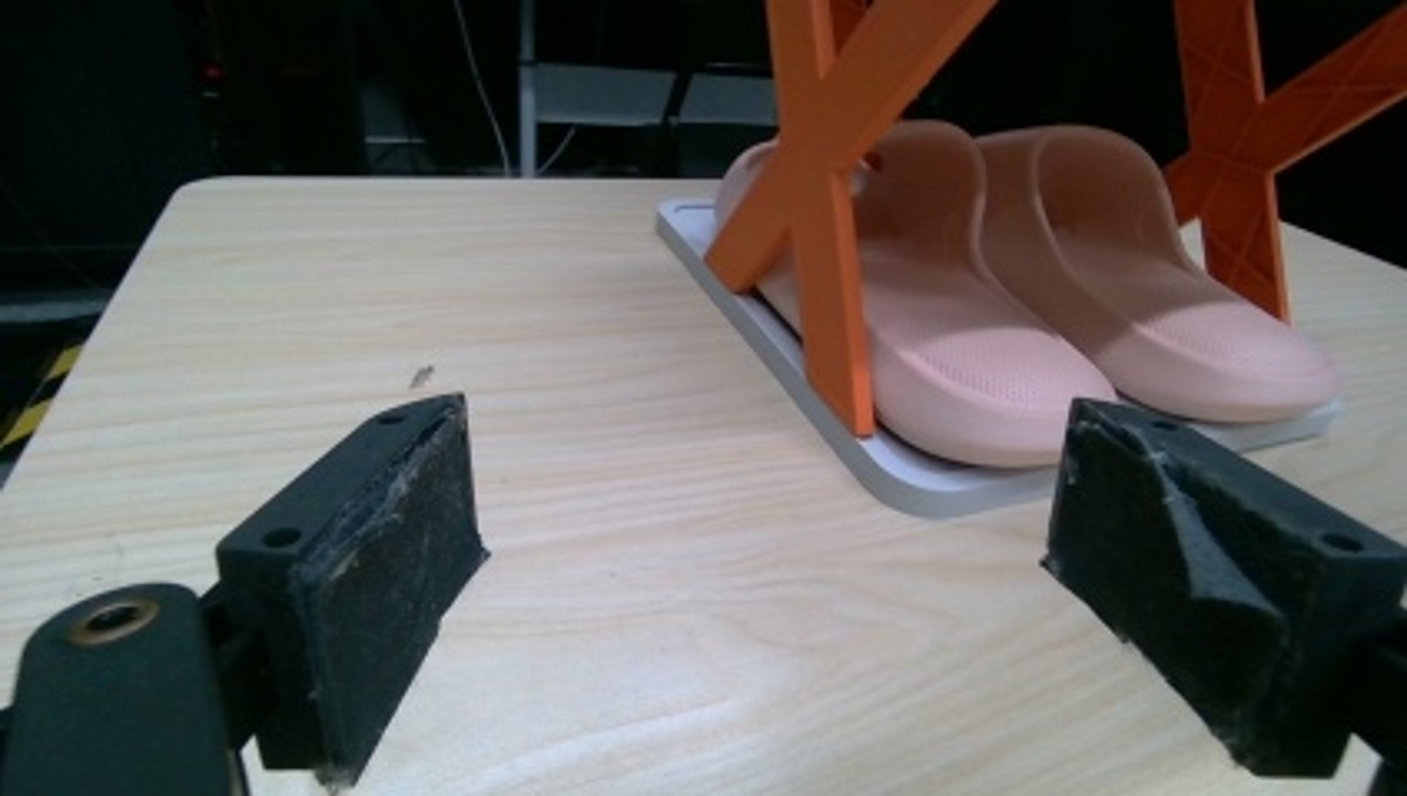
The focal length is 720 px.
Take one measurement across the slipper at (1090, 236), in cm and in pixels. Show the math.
Physical span ≈ 16.5 cm
Endpoints: (999, 133), (1252, 419)
Span in pixels = sqrt((1252 - 999)^2 + (419 - 133)^2) = 382 px
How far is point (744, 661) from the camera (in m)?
0.18
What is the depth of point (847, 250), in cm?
24.6
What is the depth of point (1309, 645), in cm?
6.3
